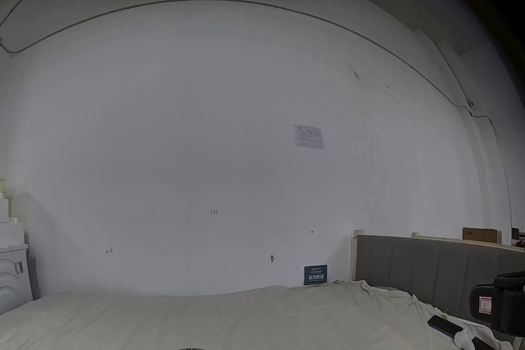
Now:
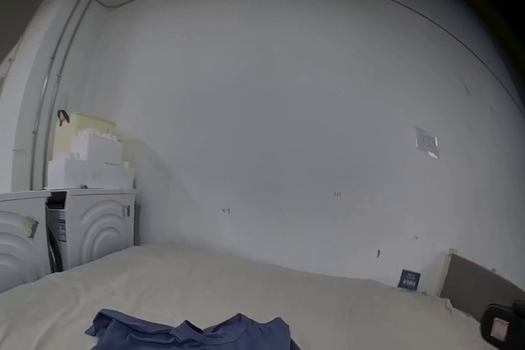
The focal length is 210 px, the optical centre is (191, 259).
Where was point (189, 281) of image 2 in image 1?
[65, 329]
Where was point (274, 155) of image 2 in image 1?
[146, 188]
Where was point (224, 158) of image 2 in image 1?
[101, 200]
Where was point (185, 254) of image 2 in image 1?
[73, 301]
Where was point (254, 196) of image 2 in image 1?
[132, 232]
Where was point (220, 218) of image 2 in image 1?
[105, 260]
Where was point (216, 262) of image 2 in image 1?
[100, 305]
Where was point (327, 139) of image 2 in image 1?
[197, 161]
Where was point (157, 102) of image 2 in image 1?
[42, 152]
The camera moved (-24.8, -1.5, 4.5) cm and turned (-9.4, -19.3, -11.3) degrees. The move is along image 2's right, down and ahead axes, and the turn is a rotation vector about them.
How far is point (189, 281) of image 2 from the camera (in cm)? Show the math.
Match in image 1: (65, 329)
Lens distortion: too large to triangulate
Depth ≈ 78.7 cm
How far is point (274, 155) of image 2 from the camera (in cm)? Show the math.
Match in image 1: (146, 188)
Lens distortion: too large to triangulate
Depth ≈ 105.0 cm
